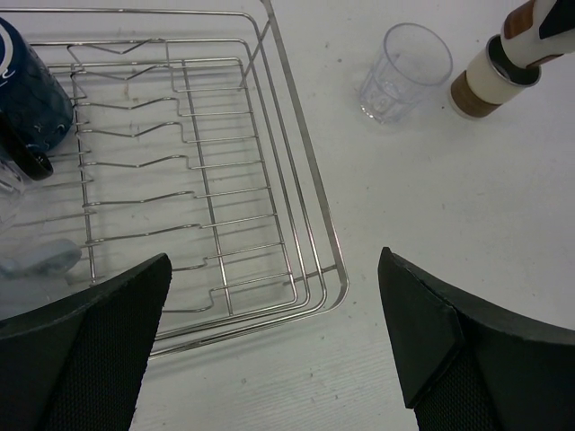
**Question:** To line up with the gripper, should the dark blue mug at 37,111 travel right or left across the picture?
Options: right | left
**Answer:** right

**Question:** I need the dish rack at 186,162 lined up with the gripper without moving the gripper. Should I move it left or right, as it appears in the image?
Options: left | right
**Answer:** right

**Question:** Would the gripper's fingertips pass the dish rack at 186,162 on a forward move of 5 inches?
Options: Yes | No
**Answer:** No

